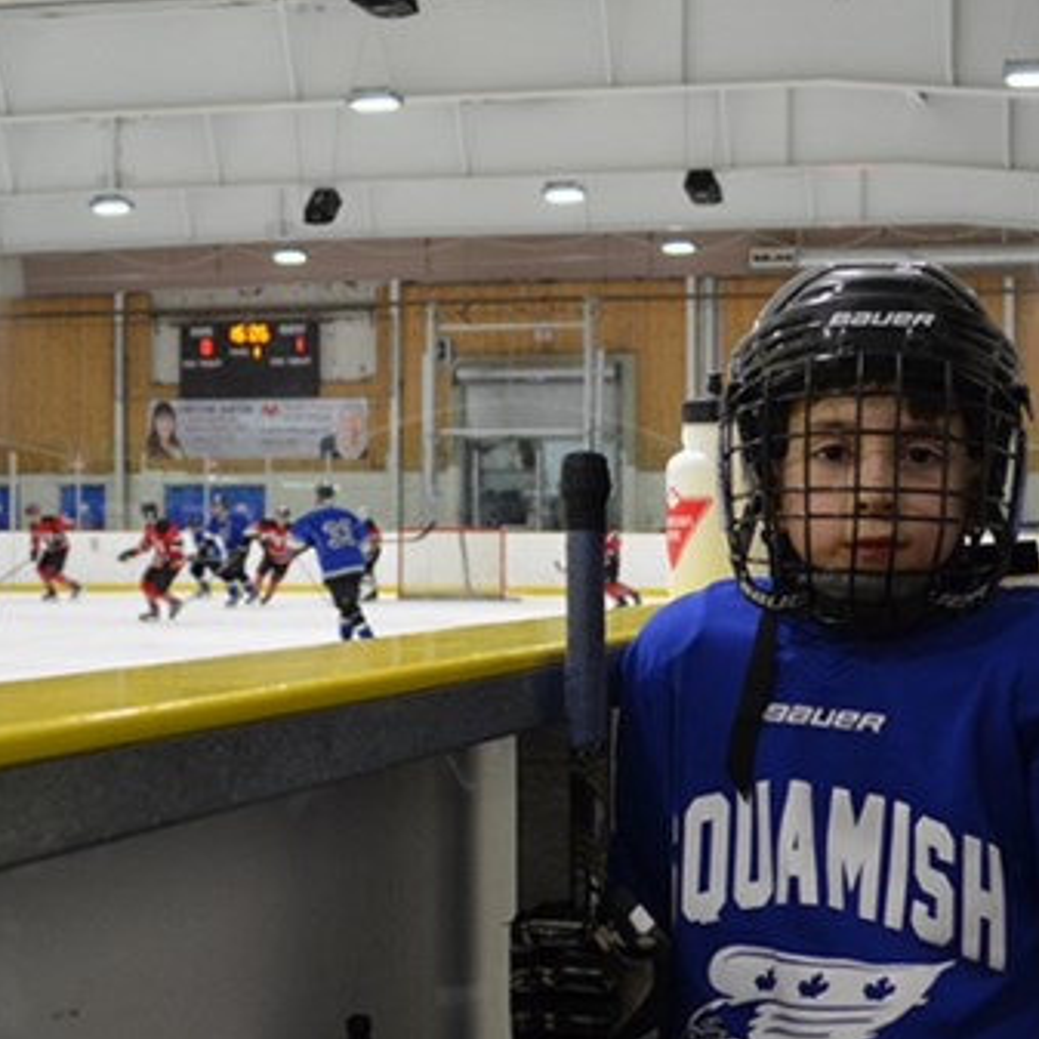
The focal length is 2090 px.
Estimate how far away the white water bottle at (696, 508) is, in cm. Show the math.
Edge pixels: (694, 398), (698, 590)
Real size ≈ 30.6 cm
Size in the image = √((698 − 694)² + (590 − 398)²) = 192 px
Distance from the camera = focal length × real size / size in the image = 2090 × 30.6 / 192 = 333.1 cm
